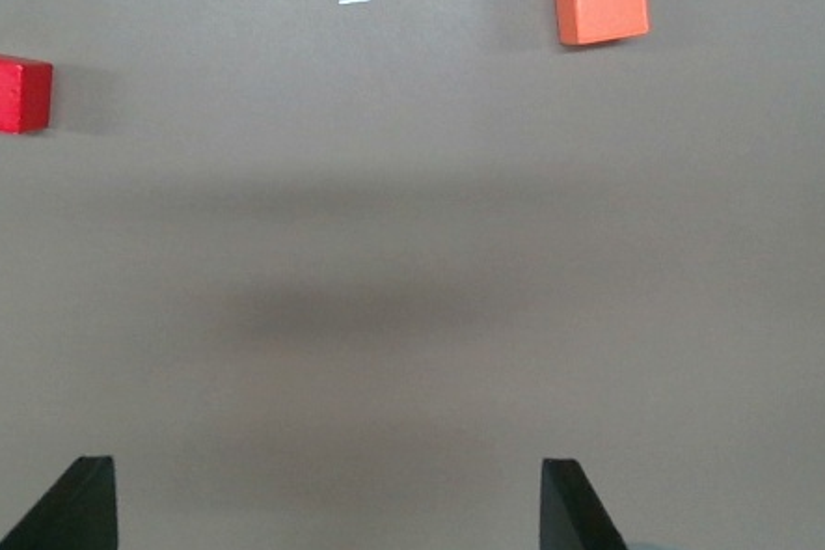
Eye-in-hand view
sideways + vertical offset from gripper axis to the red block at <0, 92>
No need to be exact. You'd move 25 centimeters left and 11 centimeters up.
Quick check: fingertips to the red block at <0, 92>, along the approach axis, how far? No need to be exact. Close to 34 centimeters.
